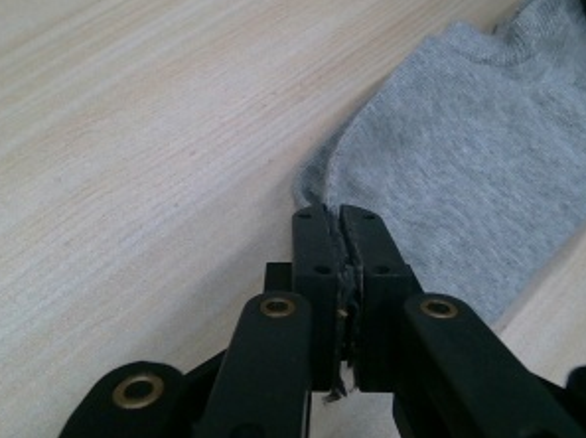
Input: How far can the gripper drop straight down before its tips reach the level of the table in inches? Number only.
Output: 0.7
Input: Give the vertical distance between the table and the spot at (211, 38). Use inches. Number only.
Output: 0.0
